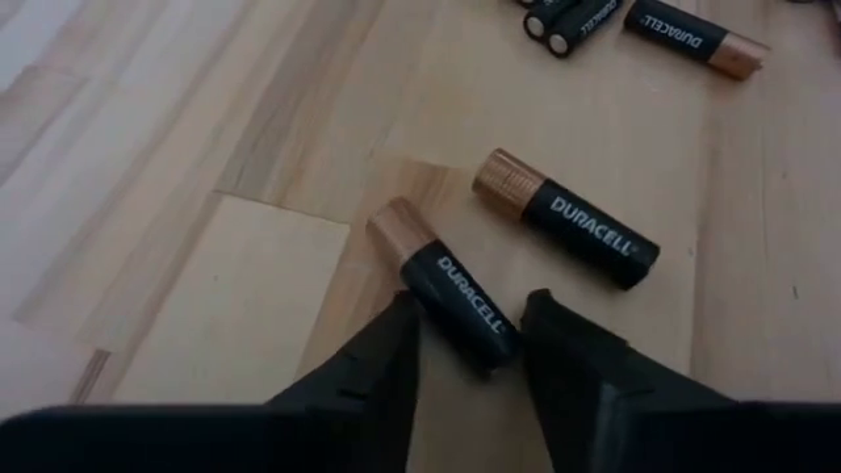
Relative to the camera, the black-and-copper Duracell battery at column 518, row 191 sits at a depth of 0.102 m.
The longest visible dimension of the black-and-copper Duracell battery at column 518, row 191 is 0.045 m.
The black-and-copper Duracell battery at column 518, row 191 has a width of 0.011 m.
